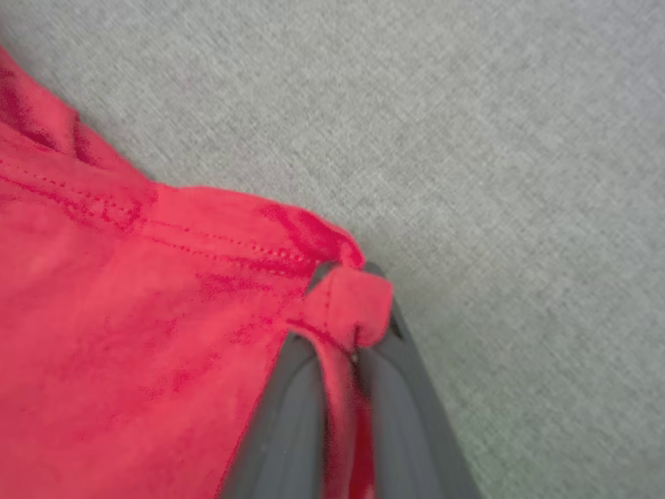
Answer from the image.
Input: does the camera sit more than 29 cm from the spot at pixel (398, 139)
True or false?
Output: False.
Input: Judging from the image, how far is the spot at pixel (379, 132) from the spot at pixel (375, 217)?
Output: 3.0 cm.
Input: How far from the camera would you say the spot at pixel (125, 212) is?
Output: 13.2 cm.
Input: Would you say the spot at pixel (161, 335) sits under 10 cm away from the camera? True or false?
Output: False.
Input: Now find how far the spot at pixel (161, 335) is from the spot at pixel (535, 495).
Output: 11.9 cm.
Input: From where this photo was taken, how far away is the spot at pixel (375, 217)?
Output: 13.8 cm.
